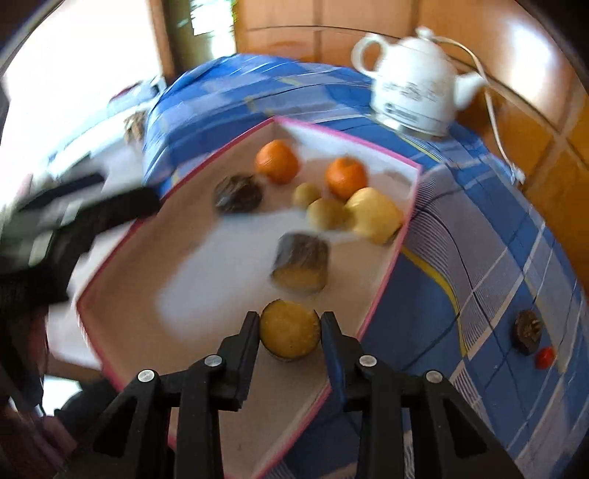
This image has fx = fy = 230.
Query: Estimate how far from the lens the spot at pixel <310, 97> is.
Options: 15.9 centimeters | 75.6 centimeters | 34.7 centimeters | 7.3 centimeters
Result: 34.7 centimeters
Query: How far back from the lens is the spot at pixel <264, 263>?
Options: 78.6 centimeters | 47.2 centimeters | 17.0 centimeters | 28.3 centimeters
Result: 17.0 centimeters
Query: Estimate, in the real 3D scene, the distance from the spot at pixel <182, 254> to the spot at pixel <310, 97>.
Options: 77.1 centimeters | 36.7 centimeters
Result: 36.7 centimeters
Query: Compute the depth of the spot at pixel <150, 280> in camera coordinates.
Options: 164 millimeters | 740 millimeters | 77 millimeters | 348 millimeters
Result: 164 millimeters
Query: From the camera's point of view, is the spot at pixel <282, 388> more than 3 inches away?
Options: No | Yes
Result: Yes
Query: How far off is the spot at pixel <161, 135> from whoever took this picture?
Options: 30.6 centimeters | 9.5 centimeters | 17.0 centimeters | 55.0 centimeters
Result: 30.6 centimeters
